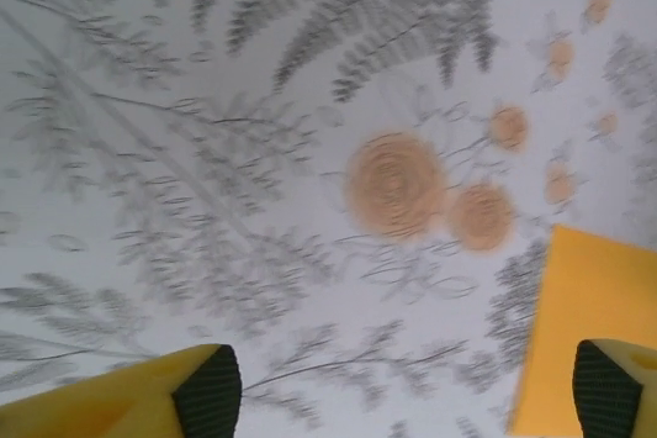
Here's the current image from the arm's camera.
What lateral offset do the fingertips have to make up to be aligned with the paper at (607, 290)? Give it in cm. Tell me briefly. That's 10.0 cm to the right.
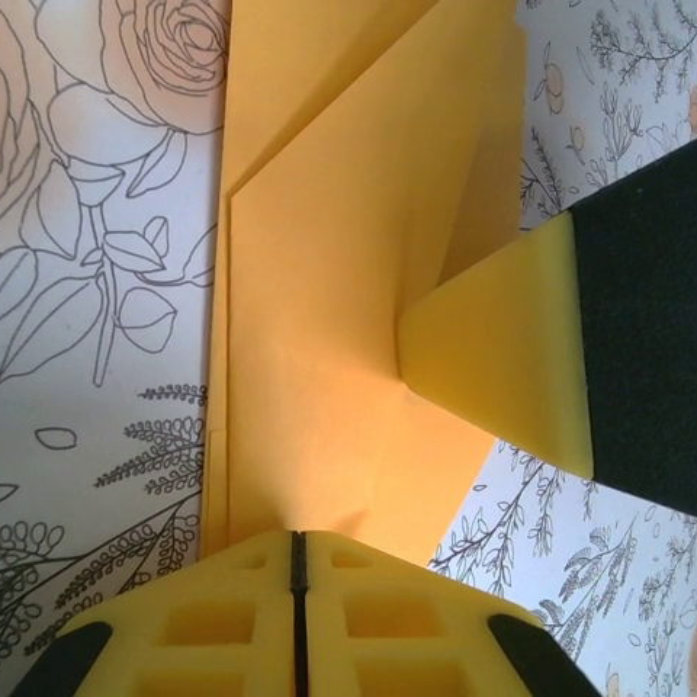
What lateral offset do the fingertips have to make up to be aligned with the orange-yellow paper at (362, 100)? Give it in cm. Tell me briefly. That's 1.2 cm to the right.
